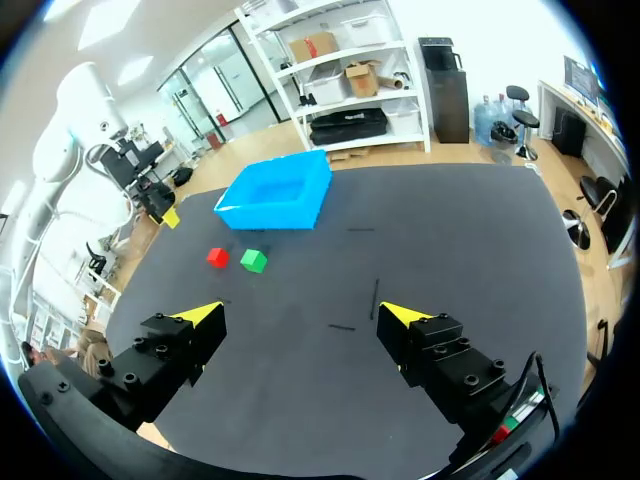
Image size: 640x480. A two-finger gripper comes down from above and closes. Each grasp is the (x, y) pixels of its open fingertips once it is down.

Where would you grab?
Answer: [[248, 277], [263, 251]]

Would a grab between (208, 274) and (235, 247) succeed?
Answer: Yes

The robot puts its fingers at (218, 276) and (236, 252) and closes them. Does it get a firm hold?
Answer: No

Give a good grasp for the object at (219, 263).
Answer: [[207, 271], [232, 245]]

